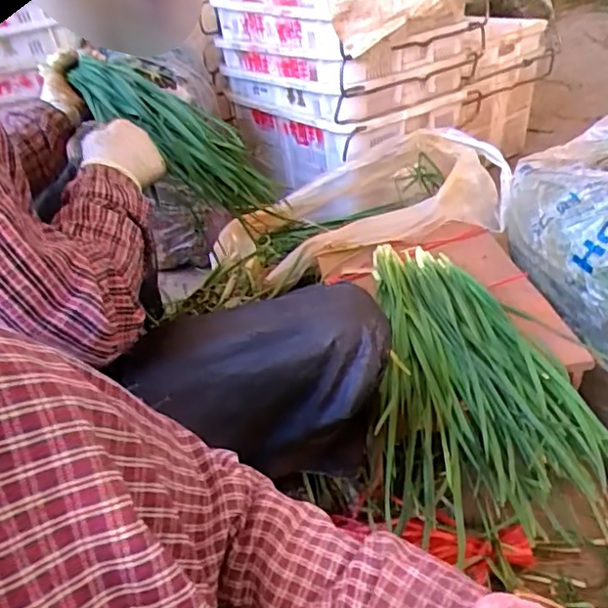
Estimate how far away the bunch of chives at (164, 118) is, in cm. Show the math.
Opposite edges: (77, 57), (272, 203)
True span ≈ 34.7 cm
Span in pixels = √((272 − 77)² + (203 − 57)²) = 244 px
Focal length ≈ 600 px
Depth = focal length × true span / span in pixels = 600 × 34.7 / 244 = 85.3 cm
